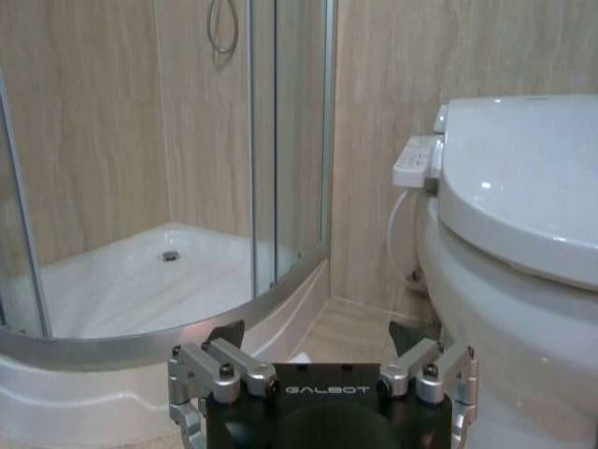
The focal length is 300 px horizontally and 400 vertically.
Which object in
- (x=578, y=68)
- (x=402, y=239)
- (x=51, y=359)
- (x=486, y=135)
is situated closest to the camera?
(x=486, y=135)

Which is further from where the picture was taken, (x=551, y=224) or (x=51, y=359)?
(x=51, y=359)

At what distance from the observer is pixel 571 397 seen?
0.372 m

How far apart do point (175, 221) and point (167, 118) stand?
0.379 metres

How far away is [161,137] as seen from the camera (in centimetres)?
147.1

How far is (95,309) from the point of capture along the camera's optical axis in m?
0.975

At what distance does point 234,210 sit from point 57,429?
33.24 inches

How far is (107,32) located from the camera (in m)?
1.217

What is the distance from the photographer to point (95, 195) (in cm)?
122.6

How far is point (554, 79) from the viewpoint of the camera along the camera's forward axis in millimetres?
852

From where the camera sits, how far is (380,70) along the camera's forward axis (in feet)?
3.449

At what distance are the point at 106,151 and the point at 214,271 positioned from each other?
1.970 feet

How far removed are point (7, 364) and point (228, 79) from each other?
996 millimetres

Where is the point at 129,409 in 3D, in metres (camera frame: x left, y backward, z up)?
(0.401, -0.691, -0.310)

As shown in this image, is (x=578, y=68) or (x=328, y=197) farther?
(x=328, y=197)

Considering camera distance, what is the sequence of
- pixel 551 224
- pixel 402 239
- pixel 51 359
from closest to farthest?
pixel 551 224
pixel 51 359
pixel 402 239

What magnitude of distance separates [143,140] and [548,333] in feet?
4.989

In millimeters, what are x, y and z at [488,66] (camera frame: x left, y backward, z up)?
(-565, -923, 373)

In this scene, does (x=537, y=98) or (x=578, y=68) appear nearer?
(x=537, y=98)

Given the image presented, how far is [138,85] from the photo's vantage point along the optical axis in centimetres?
135.7

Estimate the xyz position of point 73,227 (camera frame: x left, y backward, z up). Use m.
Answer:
(0.886, -1.155, 0.006)

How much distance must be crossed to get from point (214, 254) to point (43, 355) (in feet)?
2.277

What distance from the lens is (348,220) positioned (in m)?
1.188
